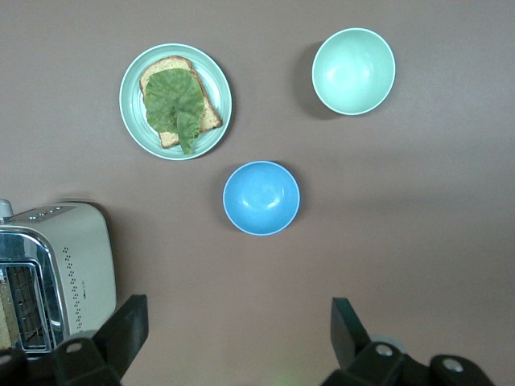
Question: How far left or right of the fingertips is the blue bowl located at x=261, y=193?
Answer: My estimate is 1.3 centimeters right.

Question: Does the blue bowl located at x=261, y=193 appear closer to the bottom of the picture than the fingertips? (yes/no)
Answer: No.

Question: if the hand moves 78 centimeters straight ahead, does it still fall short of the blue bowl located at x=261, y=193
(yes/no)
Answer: No

